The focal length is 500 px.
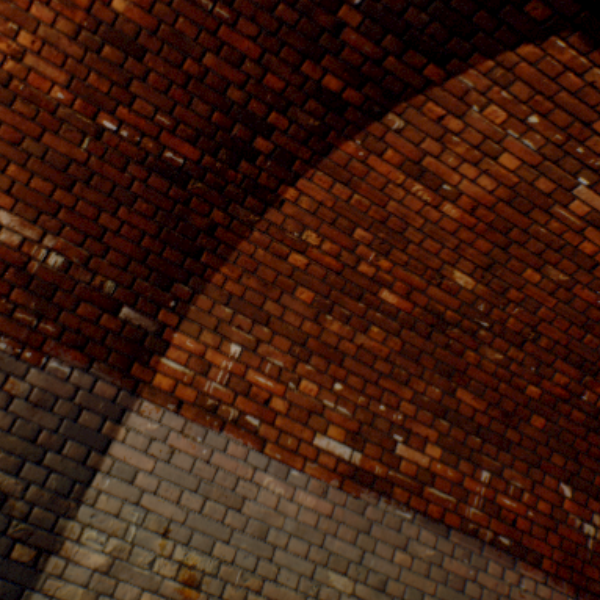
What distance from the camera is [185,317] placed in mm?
3265

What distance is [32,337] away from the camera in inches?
112

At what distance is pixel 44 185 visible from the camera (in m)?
2.85

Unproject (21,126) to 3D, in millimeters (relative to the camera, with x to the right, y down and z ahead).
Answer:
(-1709, -1059, 2737)

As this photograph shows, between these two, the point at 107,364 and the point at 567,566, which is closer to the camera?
the point at 107,364

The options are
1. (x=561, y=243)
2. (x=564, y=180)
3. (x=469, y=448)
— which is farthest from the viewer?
(x=469, y=448)

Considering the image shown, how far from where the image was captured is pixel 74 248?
295cm

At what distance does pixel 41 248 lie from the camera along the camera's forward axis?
9.39 feet

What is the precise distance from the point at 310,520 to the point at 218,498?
0.67m

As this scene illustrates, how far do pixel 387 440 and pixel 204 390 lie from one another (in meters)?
1.42

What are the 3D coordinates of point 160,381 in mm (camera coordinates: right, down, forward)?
(-893, 502, 3186)

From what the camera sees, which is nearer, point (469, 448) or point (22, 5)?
point (22, 5)

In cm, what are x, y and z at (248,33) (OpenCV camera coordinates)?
(-30, -160, 279)

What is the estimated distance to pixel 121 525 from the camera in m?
3.04

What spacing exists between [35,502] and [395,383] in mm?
2489

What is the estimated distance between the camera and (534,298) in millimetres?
4084

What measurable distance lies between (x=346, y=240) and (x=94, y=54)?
6.79 ft

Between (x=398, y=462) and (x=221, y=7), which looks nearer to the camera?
(x=221, y=7)

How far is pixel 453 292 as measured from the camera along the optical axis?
12.9 ft

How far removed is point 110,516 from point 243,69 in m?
2.78

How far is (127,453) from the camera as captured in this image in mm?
3072

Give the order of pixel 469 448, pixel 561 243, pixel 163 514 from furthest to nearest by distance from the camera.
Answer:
1. pixel 469 448
2. pixel 561 243
3. pixel 163 514

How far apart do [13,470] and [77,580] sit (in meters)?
0.70
